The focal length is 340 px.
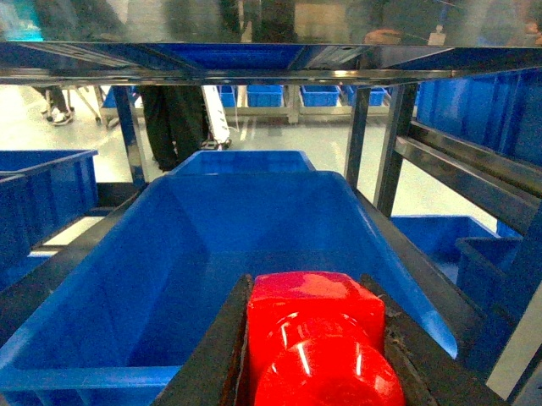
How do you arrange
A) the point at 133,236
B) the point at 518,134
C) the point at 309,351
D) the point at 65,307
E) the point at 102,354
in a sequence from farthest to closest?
the point at 518,134
the point at 133,236
the point at 102,354
the point at 65,307
the point at 309,351

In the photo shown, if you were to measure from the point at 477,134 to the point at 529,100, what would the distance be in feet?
0.55

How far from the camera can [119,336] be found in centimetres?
39.1

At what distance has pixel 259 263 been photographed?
2.136ft

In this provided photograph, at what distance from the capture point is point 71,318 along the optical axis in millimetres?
303

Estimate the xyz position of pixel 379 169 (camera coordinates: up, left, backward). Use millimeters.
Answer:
(133, -332, -1083)

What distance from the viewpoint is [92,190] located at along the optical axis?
3.301 ft

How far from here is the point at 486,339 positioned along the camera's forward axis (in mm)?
382

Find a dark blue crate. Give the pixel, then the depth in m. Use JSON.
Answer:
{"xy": [169, 279], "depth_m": 0.579}

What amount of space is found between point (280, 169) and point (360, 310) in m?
1.03

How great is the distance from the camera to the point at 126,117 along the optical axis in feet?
3.14

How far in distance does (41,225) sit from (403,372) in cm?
92.7

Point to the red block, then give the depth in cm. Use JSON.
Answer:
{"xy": [315, 338], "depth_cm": 6.7}

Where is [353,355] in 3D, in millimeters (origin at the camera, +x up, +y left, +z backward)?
(-27, -15, -64)

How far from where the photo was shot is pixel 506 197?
53.7 cm

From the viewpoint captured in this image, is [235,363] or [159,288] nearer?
[235,363]

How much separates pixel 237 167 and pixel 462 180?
0.66 meters

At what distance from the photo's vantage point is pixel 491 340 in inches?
14.72

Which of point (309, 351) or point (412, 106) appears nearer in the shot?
point (309, 351)
